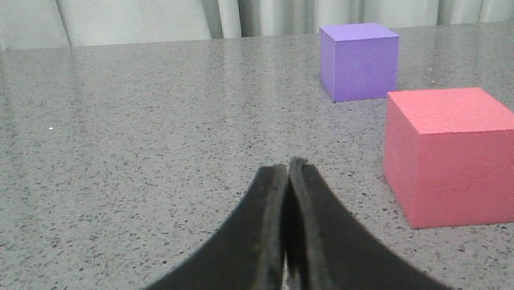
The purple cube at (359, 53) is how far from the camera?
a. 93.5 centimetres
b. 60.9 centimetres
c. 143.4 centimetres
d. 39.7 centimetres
d

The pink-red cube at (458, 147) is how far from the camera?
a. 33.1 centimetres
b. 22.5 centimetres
b

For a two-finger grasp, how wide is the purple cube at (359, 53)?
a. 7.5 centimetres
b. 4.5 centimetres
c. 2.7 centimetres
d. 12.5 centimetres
a

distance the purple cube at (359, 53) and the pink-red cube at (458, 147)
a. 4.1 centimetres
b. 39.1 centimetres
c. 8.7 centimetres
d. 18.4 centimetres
d

